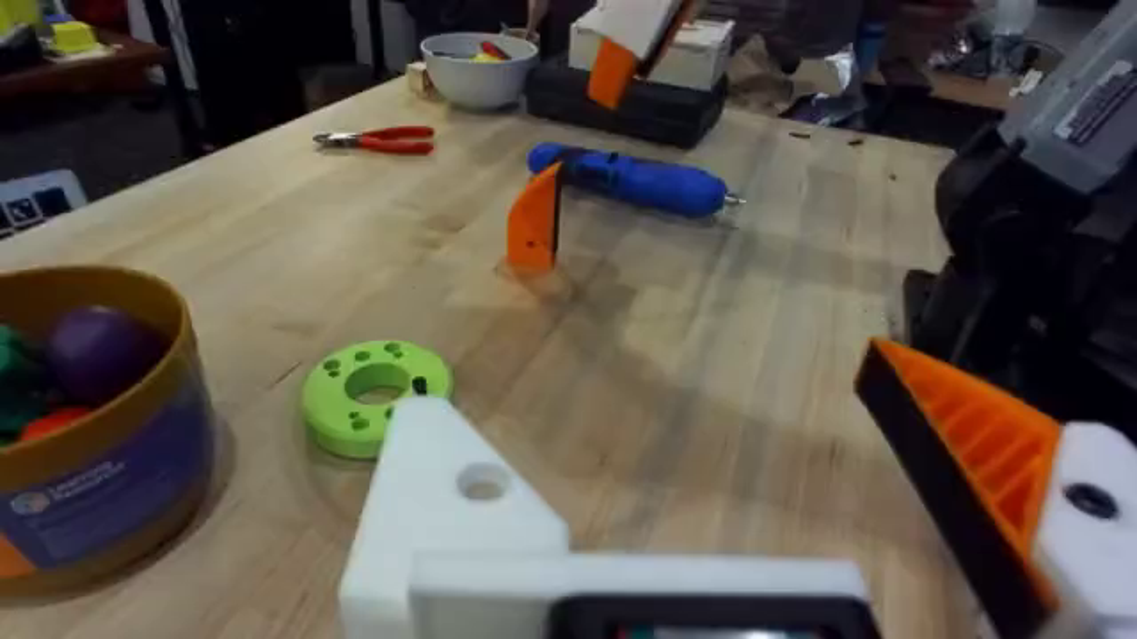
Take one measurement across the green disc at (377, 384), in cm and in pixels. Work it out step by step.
Actual span ≈ 8.5 cm
Edge pixels: (313, 438), (421, 348)
Span in the image = √((421 - 313)² + (438 - 348)²) = 141 px
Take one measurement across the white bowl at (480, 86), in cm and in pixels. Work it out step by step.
Actual span ≈ 12.7 cm
Edge pixels: (429, 71), (528, 71)
Span in the image = 528 - 429 = 99 px
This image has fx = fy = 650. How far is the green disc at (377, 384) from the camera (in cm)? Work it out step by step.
Distance from the camera = focal length · actual span / span in the image = 650 · 8.5 / 141 = 39.2 cm
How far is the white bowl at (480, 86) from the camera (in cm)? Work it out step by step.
Distance from the camera = focal length · actual span / span in the image = 650 · 12.7 / 99 = 83.4 cm
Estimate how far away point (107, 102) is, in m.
3.344
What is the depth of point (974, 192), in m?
0.383
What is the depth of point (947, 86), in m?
1.547
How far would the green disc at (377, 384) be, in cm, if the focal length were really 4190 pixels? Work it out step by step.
Distance from the camera = focal length · actual span / span in the image = 4190 · 8.5 / 141 = 252.6 cm
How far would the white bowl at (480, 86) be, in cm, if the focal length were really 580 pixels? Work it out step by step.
Distance from the camera = focal length · actual span / span in the image = 580 · 12.7 / 99 = 74.4 cm
